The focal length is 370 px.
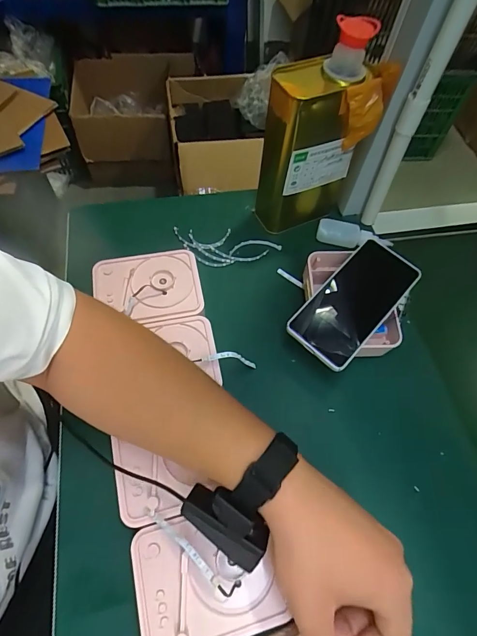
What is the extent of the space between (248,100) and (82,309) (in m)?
1.173

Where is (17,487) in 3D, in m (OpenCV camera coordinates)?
(-0.228, 0.175, 0.384)

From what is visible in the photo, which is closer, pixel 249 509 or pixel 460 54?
pixel 249 509

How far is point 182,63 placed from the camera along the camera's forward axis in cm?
133.8

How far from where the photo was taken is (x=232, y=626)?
0.974 ft

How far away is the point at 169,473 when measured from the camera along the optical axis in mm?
341

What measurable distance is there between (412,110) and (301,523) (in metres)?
0.411

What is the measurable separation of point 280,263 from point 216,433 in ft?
0.935

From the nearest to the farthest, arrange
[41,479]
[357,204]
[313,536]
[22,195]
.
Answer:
[313,536], [41,479], [357,204], [22,195]

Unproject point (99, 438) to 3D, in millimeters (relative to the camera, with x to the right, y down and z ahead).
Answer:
(-148, 128, 396)

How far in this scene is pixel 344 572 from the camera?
0.252m

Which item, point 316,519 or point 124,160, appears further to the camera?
point 124,160

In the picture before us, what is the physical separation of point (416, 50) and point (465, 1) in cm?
5.3

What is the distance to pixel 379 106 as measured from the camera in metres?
0.395

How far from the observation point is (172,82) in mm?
1342

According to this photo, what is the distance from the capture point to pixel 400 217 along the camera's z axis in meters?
0.679

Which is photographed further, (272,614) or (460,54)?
(460,54)

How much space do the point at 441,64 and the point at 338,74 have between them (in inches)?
3.83

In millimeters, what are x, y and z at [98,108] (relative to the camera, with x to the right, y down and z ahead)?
(-510, -763, 1352)

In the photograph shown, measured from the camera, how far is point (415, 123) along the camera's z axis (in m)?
0.405

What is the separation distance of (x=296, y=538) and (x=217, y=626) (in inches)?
4.46

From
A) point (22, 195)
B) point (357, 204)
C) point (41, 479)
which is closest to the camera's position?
point (41, 479)

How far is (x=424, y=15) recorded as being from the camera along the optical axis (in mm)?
353
